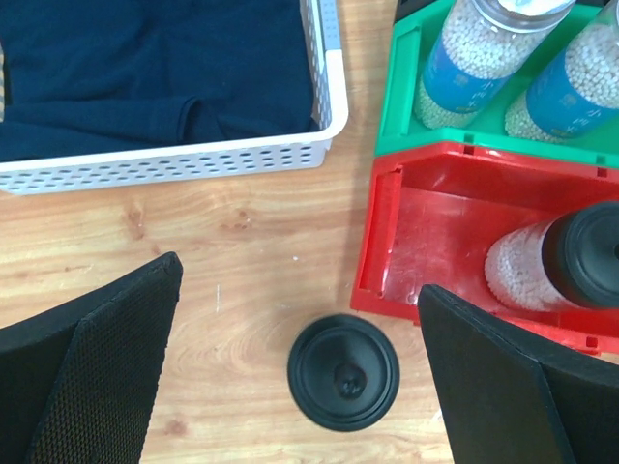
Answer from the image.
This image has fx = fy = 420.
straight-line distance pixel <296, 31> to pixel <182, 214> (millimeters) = 176
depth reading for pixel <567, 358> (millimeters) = 84
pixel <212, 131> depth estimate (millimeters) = 288
